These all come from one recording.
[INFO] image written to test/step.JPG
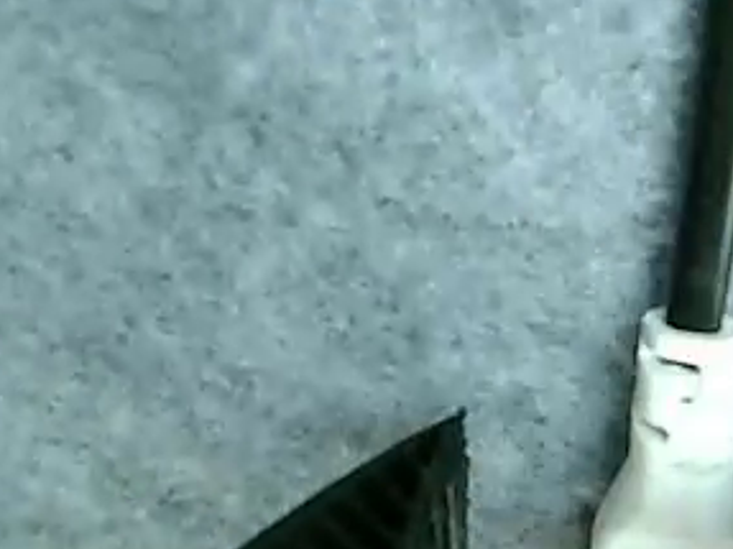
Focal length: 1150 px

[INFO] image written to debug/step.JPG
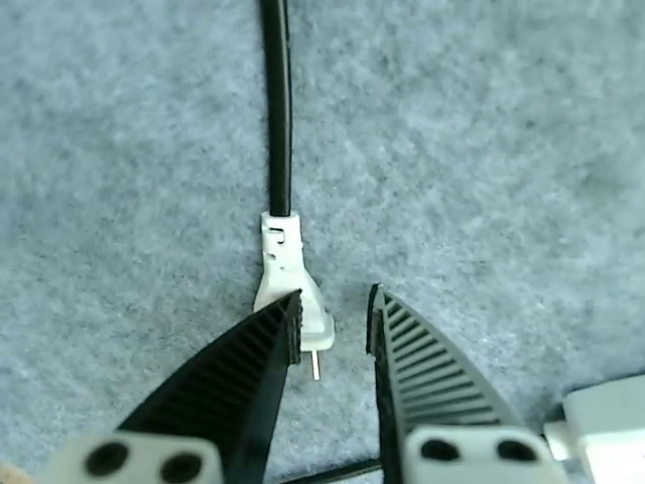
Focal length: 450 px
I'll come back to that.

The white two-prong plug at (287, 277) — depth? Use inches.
Maybe 4.8 inches.

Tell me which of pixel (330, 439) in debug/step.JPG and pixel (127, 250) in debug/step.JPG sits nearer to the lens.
Looks like pixel (127, 250) in debug/step.JPG.

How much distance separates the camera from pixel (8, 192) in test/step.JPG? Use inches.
It's about 5.4 inches away.

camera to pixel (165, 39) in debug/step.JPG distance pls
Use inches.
3.8 inches, roughly.

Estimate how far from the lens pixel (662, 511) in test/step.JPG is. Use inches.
Looks like 5.2 inches.

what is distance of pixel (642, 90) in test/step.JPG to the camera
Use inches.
The camera is 4.5 inches from pixel (642, 90) in test/step.JPG.

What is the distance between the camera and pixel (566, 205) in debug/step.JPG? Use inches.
Pixel (566, 205) in debug/step.JPG sits about 4.2 inches away.

